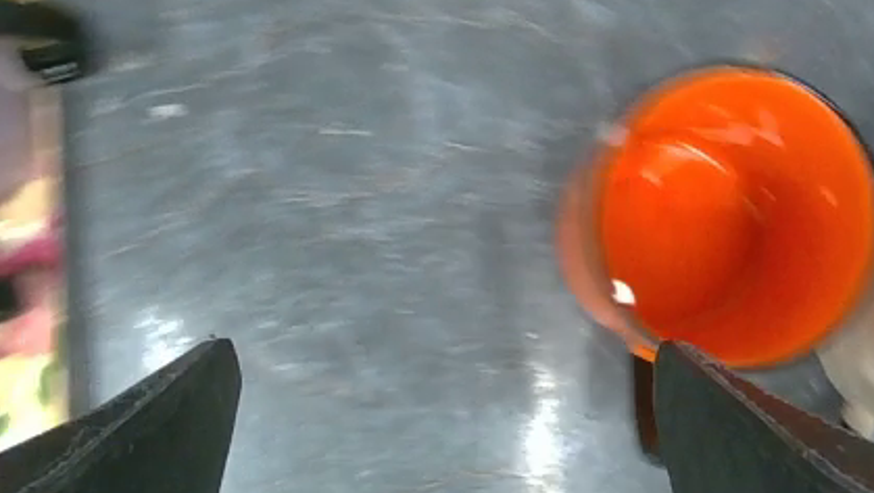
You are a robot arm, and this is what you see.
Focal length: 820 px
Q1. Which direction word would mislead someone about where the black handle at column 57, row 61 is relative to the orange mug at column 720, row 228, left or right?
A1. right

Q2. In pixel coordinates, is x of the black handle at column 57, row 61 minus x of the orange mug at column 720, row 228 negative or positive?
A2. negative

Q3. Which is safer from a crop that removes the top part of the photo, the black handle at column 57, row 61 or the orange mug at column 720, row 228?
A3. the orange mug

